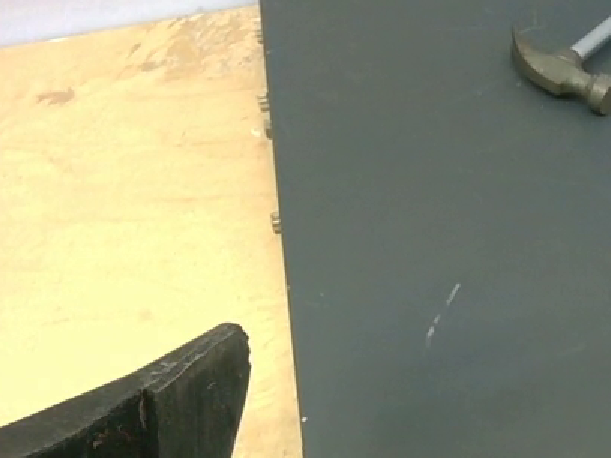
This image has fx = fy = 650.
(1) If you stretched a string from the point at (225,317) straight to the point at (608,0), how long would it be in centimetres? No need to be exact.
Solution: 26 cm.
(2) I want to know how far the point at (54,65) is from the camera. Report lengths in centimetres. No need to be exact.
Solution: 46 cm.
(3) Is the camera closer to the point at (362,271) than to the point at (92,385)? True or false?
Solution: True.
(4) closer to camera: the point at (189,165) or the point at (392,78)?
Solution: The point at (392,78).
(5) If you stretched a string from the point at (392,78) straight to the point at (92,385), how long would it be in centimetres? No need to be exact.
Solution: 19 cm.
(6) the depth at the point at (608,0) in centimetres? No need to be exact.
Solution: 33 cm.
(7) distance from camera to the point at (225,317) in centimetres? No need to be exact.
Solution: 30 cm.
